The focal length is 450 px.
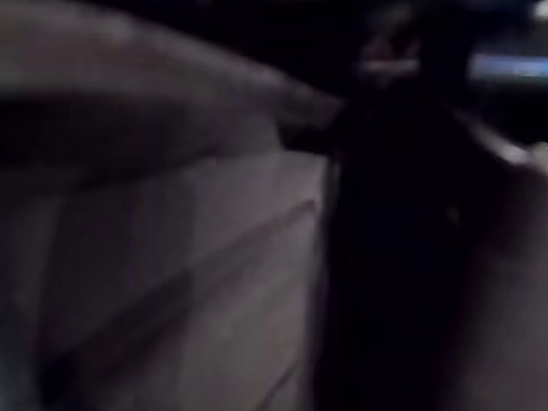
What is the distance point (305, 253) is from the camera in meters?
0.086

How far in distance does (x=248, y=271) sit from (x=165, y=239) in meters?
0.019

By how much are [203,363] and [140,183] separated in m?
0.030

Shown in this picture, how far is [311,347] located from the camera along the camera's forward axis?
7.1 cm

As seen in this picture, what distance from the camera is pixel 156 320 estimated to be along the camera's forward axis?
0.062m

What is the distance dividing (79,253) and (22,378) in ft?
0.048

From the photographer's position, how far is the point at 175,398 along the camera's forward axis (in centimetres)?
6.5

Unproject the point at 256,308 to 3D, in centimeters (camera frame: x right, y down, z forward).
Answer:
(-0.3, 1.8, 7.7)

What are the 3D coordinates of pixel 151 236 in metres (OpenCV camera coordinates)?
(-0.017, 0.004, 0.060)

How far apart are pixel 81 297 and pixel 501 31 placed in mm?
58

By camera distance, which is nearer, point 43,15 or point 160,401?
point 43,15

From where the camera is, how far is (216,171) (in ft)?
0.215

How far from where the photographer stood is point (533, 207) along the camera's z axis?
0.126 feet

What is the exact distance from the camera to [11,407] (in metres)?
0.047

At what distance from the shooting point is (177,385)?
0.065 meters

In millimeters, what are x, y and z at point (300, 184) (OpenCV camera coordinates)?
(5, -3, 80)

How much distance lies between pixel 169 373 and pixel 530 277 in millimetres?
47

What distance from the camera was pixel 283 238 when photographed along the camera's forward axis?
8.2 cm

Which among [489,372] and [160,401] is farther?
[160,401]
